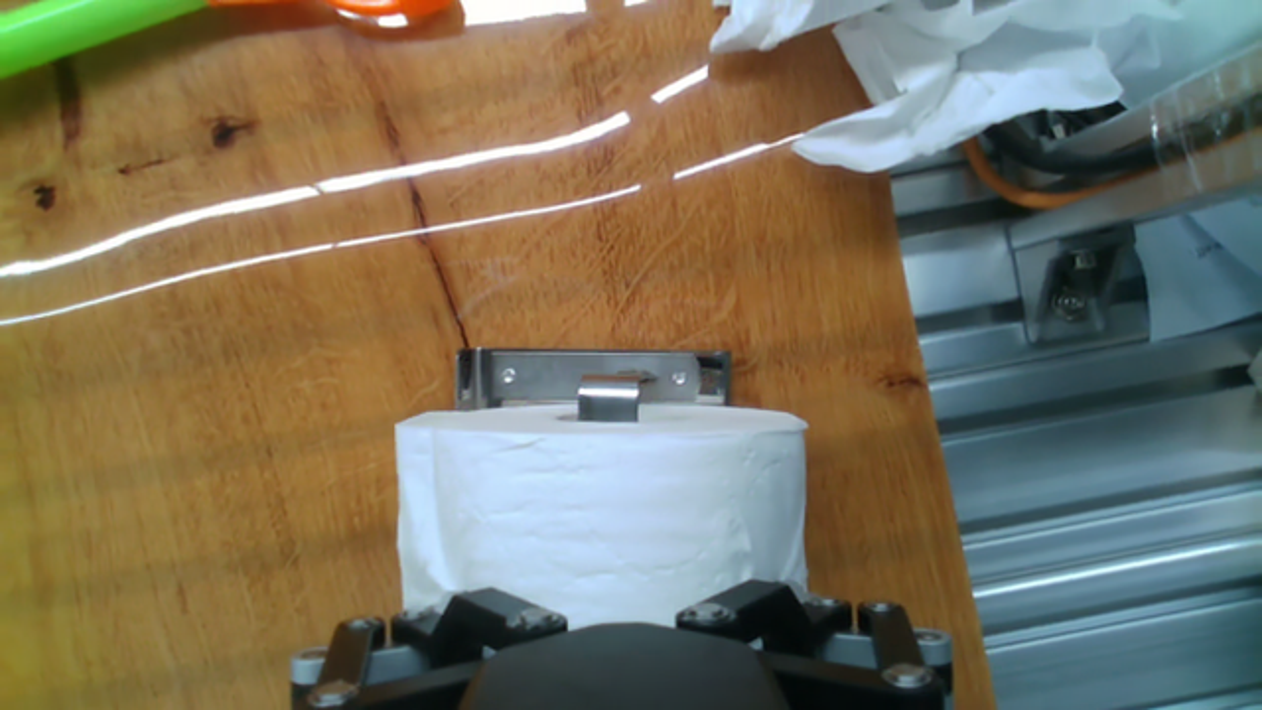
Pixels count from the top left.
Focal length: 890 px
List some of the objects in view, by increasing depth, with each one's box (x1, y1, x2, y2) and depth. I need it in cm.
1. metal toilet paper holder: [456, 347, 732, 422]; 26.5 cm
2. crumpled white tissue paper: [712, 0, 1179, 172]; 31.4 cm

